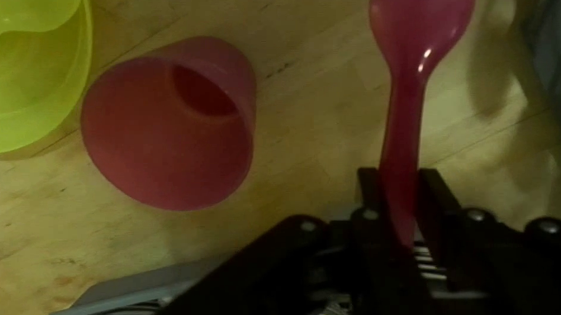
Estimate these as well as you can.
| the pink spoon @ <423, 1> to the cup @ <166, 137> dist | 157mm |
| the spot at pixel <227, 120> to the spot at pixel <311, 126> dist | 53mm |
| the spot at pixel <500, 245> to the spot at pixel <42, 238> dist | 347mm |
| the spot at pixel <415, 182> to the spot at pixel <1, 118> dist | 269mm |
